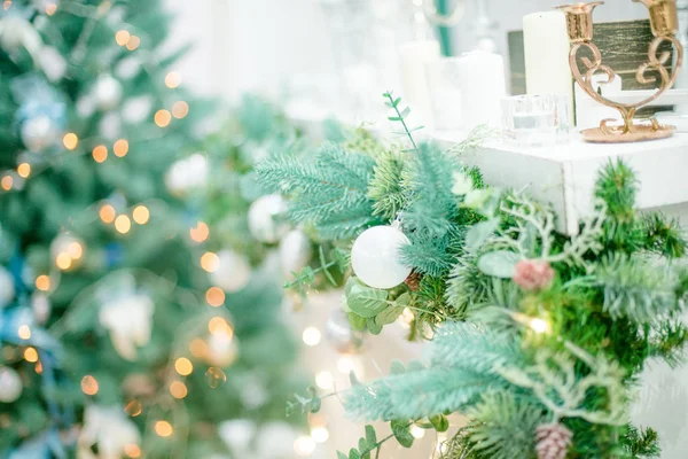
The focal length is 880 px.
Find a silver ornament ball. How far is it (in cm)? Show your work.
Position in the image: (268, 218)
Opposite edges: (266, 242), (271, 194)
Apparent span = √((271 - 266)² + (242 - 194)²) = 48 px
Physical span ≈ 7.0 cm
Depth = focal length · physical span / apparent span = 880 · 7.0 / 48 = 128.3 cm
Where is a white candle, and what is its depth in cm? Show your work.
Position in the image: (547, 55)
Opposite edges: (541, 13), (571, 118)
Apparent span = √((571 - 541)² + (118 - 13)²) = 109 px
Physical span ≈ 12.2 cm
Depth = focal length · physical span / apparent span = 880 · 12.2 / 109 = 98.5 cm
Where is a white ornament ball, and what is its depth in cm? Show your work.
Position in the image: (380, 257)
Opposite edges: (377, 226), (382, 288)
Apparent span = √((382 - 377)² + (288 - 226)²) = 62 px
Physical span ≈ 6.3 cm
Depth = focal length · physical span / apparent span = 880 · 6.3 / 62 = 89.4 cm
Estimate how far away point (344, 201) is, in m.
0.97
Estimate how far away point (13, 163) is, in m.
1.38
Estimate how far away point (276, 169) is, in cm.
98.7
